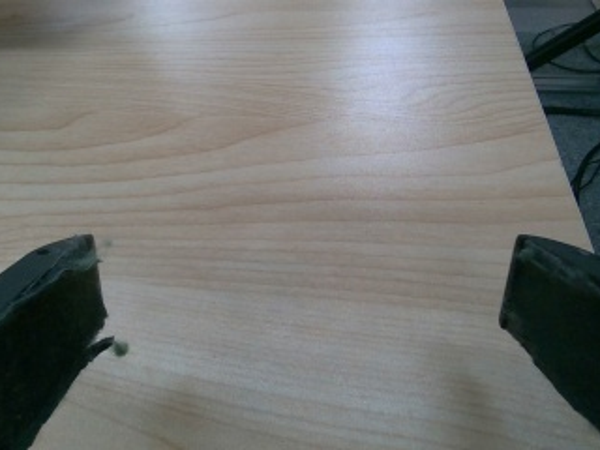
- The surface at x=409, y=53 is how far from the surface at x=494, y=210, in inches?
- 4.0 in
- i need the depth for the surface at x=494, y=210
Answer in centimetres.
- 14.4 cm
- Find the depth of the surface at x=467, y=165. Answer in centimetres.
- 15.7 cm
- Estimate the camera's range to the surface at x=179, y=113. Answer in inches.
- 7.2 in
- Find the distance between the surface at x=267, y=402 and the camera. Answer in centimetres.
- 10.6 cm
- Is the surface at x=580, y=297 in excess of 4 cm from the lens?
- yes
